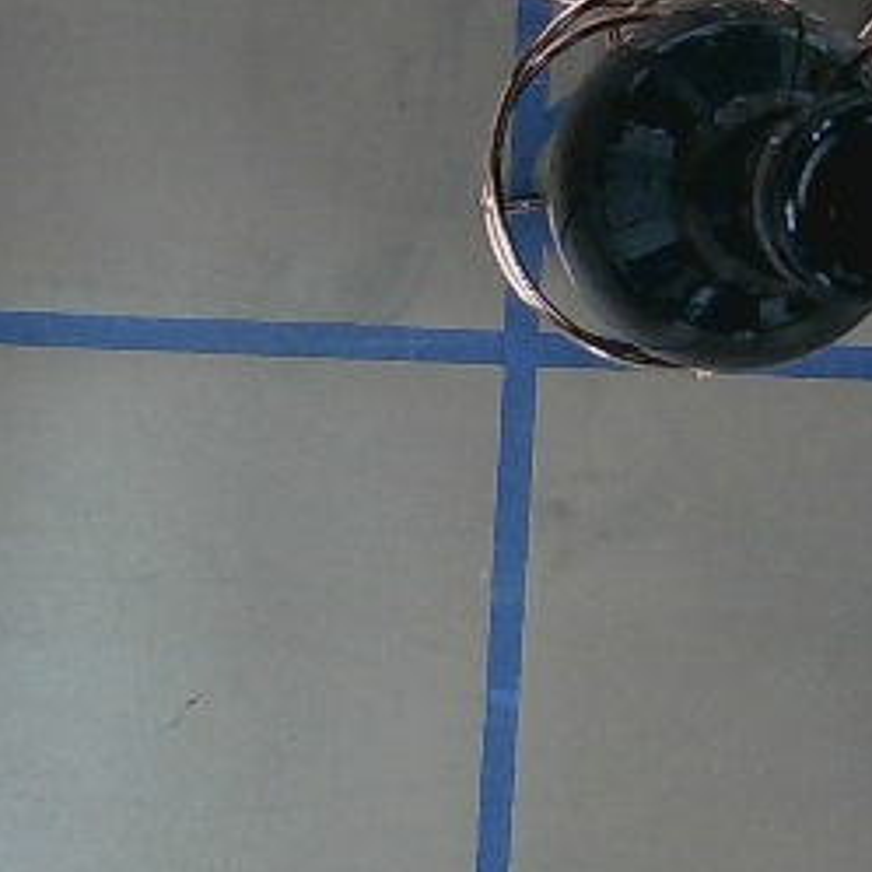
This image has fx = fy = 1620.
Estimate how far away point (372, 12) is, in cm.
46.0
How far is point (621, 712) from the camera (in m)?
0.48
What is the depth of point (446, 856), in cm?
48.6
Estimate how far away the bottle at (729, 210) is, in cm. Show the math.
Actual size ≈ 6.8 cm
Opposite edges: (615, 335), (864, 64)
Size in the image = √((864 − 615)² + (335 − 64)²) = 368 px
Distance = focal length × actual size ÷ size in the image = 1620 × 6.8 ÷ 368 = 29.9 cm
